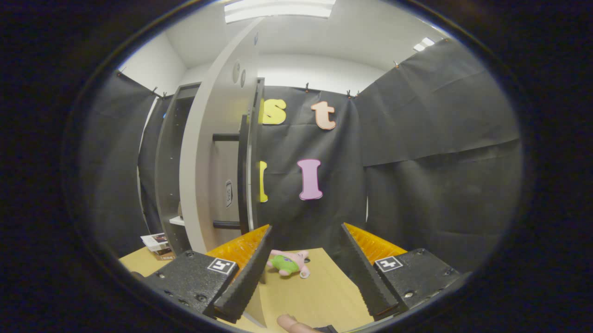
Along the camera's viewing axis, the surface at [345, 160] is 107.1 centimetres out.
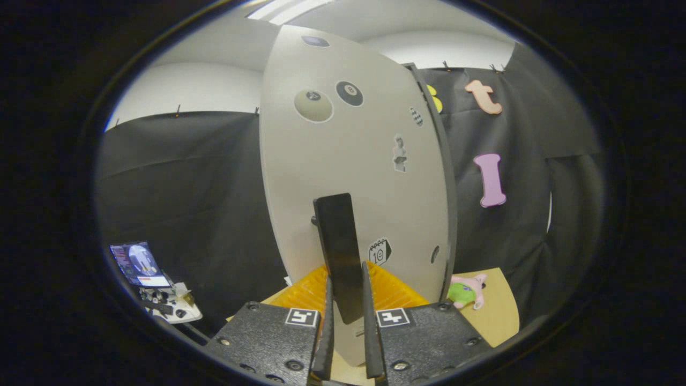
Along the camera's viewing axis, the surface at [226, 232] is 90.2 centimetres out.
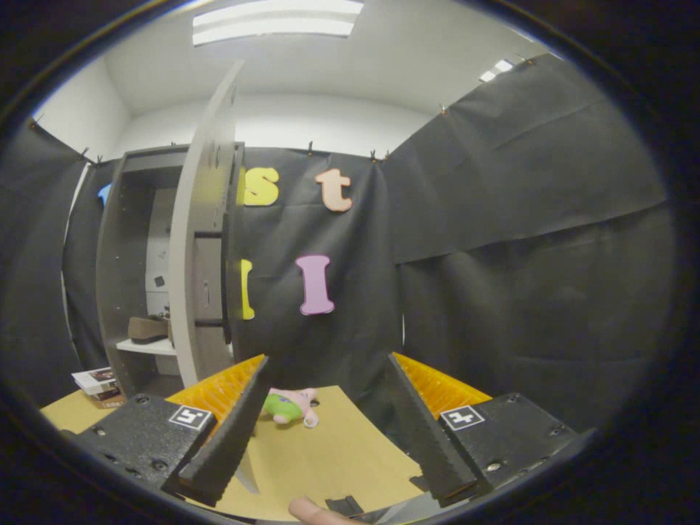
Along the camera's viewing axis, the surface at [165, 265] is 64.8 centimetres out.
